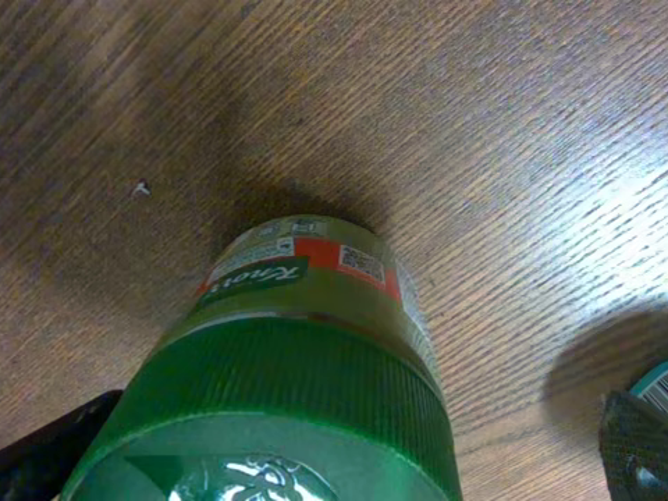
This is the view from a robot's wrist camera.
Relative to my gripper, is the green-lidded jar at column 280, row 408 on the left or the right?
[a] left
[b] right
a
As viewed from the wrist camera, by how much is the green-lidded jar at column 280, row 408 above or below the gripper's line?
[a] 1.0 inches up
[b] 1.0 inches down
a
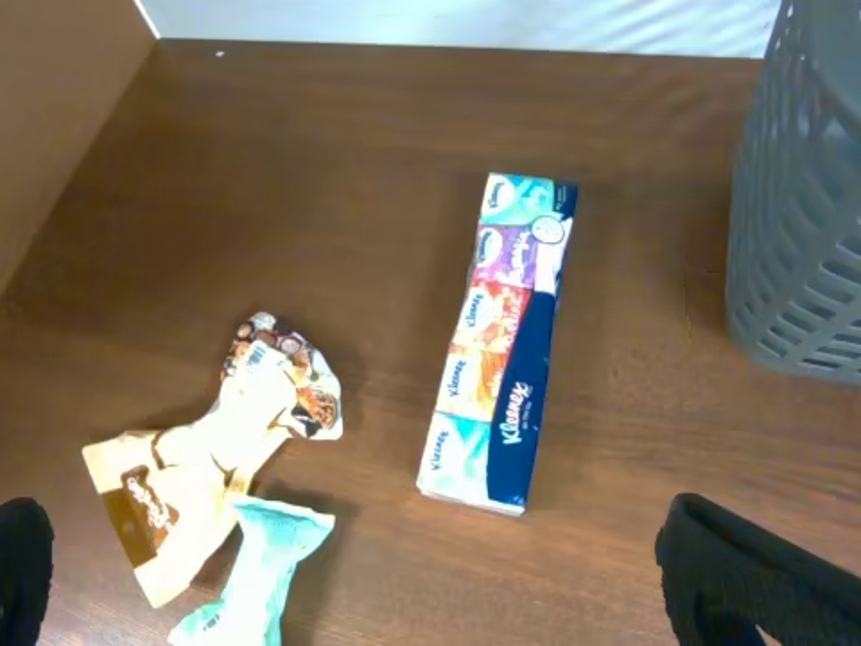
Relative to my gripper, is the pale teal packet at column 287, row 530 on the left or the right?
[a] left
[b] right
a
